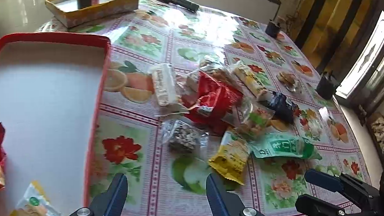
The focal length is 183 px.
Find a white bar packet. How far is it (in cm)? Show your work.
Position in the image: (164, 84)
Edge pixels: (155, 94), (176, 87)
Span in the image = √((176 − 155)² + (94 − 87)²) = 22 px
True span ≈ 2.9 cm
Distance from the camera = focal length × true span / span in the image = 183 × 2.9 / 22 = 24.1 cm
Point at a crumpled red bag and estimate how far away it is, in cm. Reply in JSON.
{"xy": [211, 103], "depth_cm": 22.8}
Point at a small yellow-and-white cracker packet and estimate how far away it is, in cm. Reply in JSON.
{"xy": [29, 208], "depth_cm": 11.4}
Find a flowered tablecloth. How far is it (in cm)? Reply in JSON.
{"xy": [139, 112], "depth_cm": 22.7}
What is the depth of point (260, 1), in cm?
101.5
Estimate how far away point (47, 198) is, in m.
0.134
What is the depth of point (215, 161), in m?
0.202
